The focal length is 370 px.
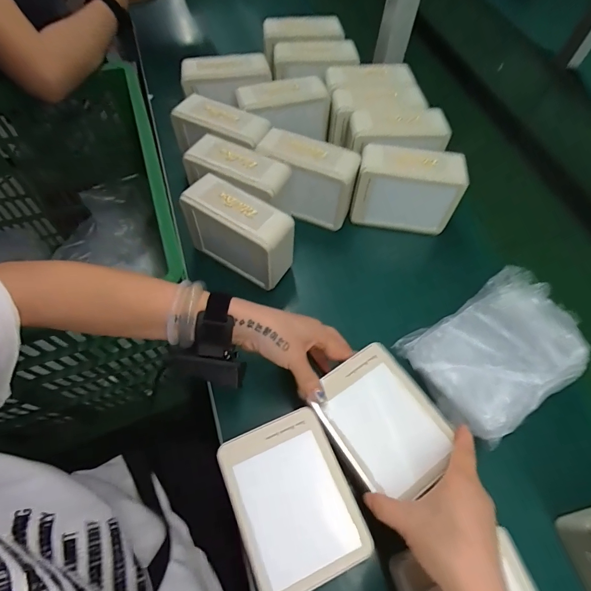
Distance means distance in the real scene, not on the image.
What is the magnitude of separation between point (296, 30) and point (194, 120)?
261mm

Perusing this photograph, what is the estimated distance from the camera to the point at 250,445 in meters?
0.366

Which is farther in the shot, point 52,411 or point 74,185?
point 74,185

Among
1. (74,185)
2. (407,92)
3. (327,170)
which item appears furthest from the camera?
(74,185)

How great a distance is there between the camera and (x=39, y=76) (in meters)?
0.624

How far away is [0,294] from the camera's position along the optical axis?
30.0 cm

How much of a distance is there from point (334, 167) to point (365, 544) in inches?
16.24

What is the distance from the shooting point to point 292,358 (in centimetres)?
36.8

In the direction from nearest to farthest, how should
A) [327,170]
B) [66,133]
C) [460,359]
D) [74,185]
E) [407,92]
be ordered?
[460,359], [327,170], [407,92], [66,133], [74,185]

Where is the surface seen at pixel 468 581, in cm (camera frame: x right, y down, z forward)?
(11.3, 18.7, 24.1)

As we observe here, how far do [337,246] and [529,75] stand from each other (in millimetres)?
616

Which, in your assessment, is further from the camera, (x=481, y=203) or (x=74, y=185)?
(x=74, y=185)

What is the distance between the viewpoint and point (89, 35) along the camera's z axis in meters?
0.615

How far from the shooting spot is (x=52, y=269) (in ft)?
1.087

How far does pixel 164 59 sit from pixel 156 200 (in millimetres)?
725

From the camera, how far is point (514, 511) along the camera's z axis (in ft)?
1.385

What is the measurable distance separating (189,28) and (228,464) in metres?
1.152

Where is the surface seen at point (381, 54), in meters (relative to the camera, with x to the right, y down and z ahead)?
(0.143, -0.402, 0.617)

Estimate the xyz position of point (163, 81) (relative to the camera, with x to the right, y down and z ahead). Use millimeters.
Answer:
(-379, -615, 1062)

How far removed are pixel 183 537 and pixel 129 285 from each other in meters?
0.325

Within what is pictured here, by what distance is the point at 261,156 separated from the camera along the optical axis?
1.586 ft

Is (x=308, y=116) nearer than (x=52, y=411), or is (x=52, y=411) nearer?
(x=308, y=116)

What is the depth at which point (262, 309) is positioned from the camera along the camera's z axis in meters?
0.370
